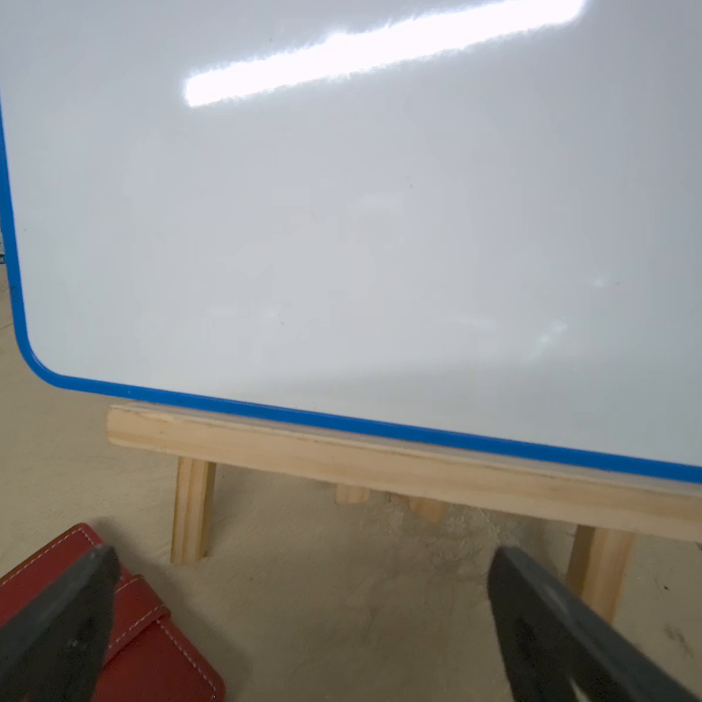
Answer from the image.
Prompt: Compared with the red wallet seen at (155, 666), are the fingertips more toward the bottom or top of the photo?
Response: Top

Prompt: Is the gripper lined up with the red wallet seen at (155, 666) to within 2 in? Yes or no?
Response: No

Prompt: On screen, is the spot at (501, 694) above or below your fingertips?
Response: Below

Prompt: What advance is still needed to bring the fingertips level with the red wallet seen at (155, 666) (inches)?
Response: Approximately 0.9 in

